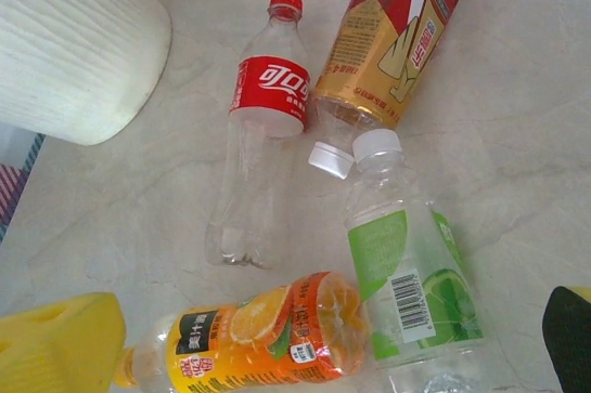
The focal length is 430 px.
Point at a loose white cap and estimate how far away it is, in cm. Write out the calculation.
Pixel: (332, 158)
Edges: (312, 150), (349, 169)
Size in the image = √((349 − 312)² + (169 − 150)²) = 42 px
True size ≈ 3.0 cm
Distance = focal length × true size ÷ size in the image = 430 × 3.0 ÷ 42 = 30.7 cm
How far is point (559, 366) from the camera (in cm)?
8.8
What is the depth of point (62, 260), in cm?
49.7
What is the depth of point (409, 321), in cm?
21.6
